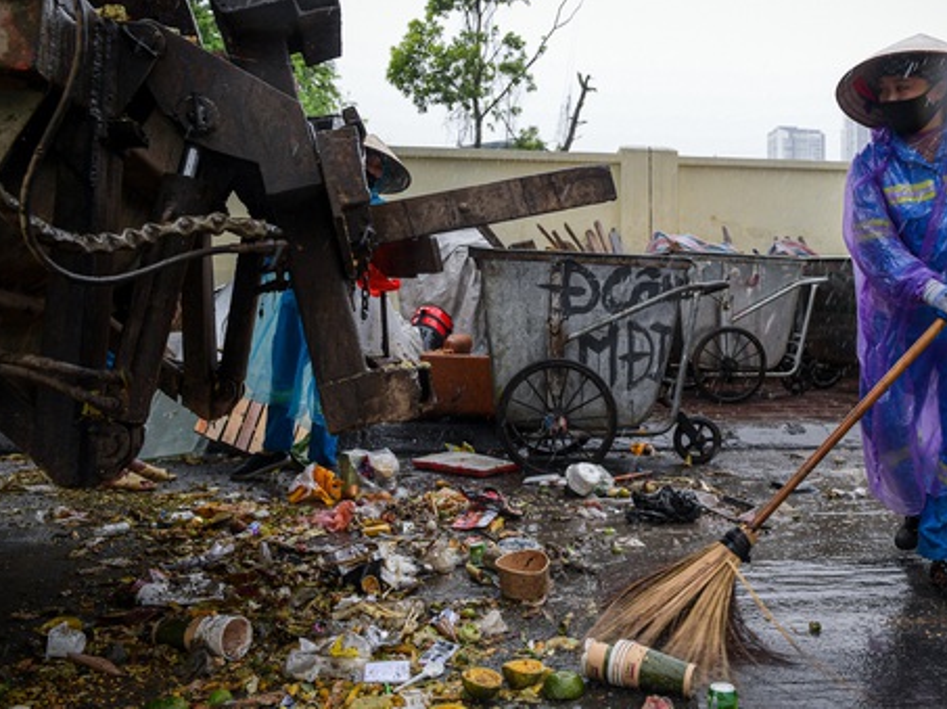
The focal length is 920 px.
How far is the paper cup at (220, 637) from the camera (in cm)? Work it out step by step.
Endpoints: (188, 637), (253, 637)
True span ≈ 19.7 cm
Span in pixels = 253 - 188 = 65 px
Depth = focal length × true span / span in pixels = 920 × 19.7 / 65 = 278.8 cm
